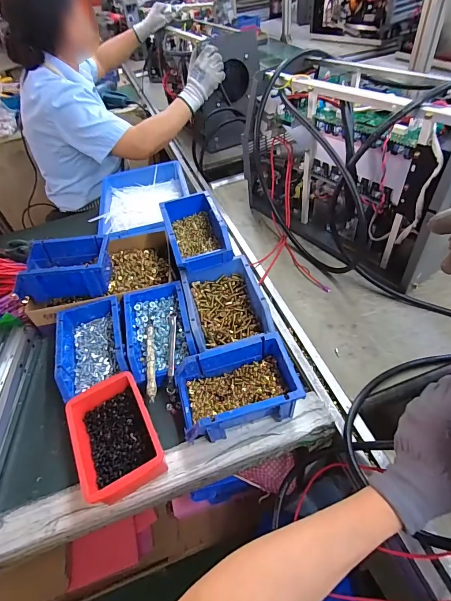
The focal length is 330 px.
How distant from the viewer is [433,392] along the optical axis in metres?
0.341

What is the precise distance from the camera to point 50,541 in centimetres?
39.9

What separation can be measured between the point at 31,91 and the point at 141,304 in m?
0.722

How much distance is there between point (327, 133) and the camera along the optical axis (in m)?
0.625

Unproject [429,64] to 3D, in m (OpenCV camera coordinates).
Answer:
(0.535, -0.621, 0.878)

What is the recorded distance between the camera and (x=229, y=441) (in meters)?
0.455

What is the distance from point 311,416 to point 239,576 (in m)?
0.216

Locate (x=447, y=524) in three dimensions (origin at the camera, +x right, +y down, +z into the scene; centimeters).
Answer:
(26.0, 26.3, 39.1)

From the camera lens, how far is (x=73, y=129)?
0.901 m

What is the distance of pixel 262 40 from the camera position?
81.34 inches

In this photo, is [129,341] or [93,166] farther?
[93,166]

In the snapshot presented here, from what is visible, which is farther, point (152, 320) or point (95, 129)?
point (95, 129)

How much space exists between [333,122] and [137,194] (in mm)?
502

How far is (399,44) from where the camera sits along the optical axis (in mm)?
1610

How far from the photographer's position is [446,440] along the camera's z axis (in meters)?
0.295

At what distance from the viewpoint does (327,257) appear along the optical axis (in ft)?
2.353

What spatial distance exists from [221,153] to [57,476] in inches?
39.71

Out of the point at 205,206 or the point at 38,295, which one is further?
the point at 205,206

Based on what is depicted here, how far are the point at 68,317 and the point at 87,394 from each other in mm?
151

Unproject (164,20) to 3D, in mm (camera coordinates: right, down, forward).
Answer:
(-211, -977, 1164)

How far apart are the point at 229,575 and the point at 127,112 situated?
168.7 centimetres

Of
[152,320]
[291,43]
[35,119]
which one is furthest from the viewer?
[291,43]

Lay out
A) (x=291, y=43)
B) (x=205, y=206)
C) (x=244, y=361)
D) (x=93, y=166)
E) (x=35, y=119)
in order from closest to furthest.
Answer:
(x=244, y=361), (x=205, y=206), (x=35, y=119), (x=93, y=166), (x=291, y=43)
